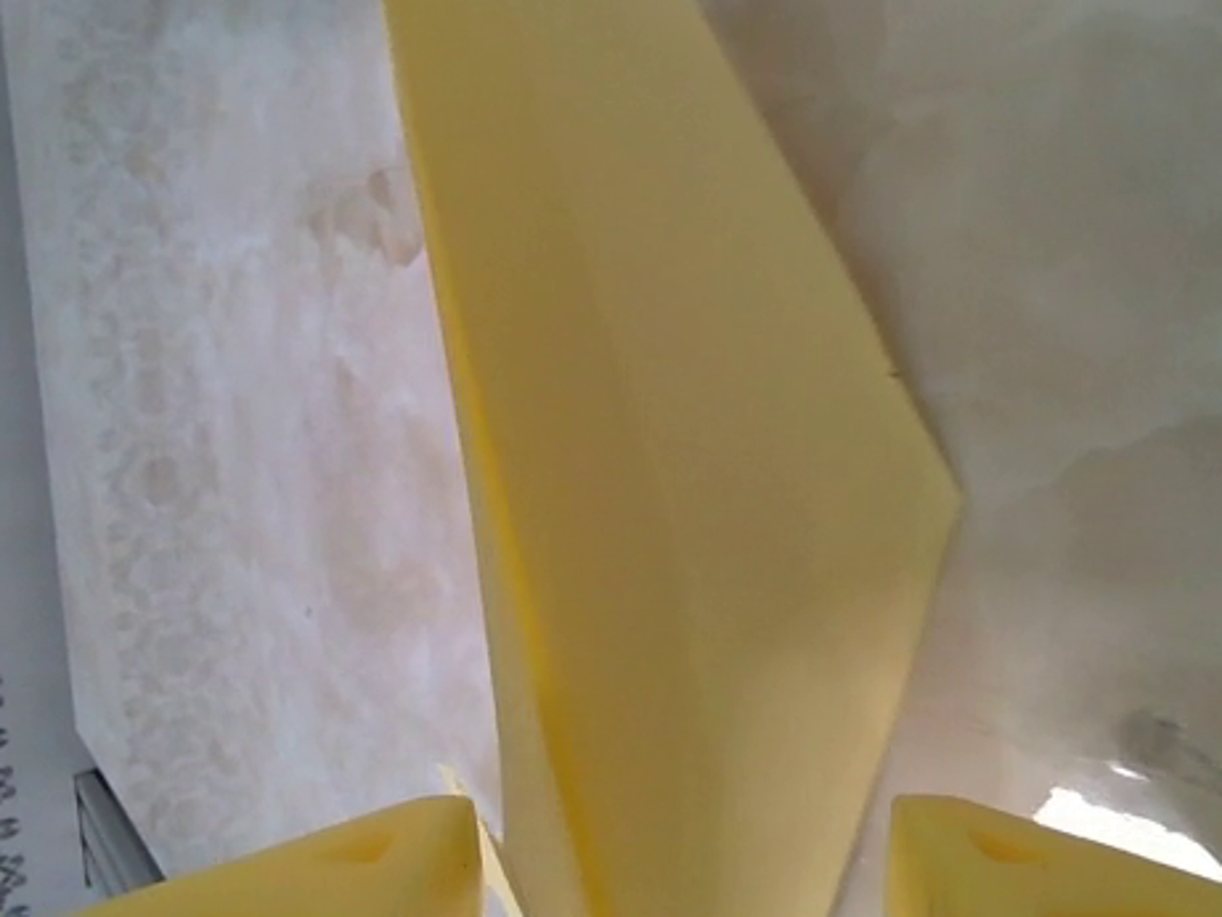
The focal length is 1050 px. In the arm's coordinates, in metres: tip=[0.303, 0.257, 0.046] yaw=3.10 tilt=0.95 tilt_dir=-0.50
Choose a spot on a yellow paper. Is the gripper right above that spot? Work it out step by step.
Yellow paper: at (658, 783)
Going straight down, the gripper lands at: (710, 836)
Error right in the image ≈ 0.005 m (measured parallel to the ground, though from here the point appears left of the landing spot)
Error up in the image ≈ 0.009 m
Image right, in the arm's axes = (cos(yaw), sin(yaw)) = (cos(3.10), sin(3.10)) = (-0.999, 0.042)
Image up, in the arm's axes = (-sin(yaw), cos(yaw)) = (-0.042, -0.999)
Move = error right × image right + error up × image up = 0.005 × (-0.999, 0.042) + 0.009 × (-0.042, -0.999) = (-0.005, -0.009) m
Target = tip + move = (0.303, 0.257) + (-0.005, -0.009) = (0.298, 0.248) m
Distance to move = √((-0.005)² + (-0.009)²) = 0.010 m
Lined up (within 0.02 m)? 0.010 < 0.02, so yes
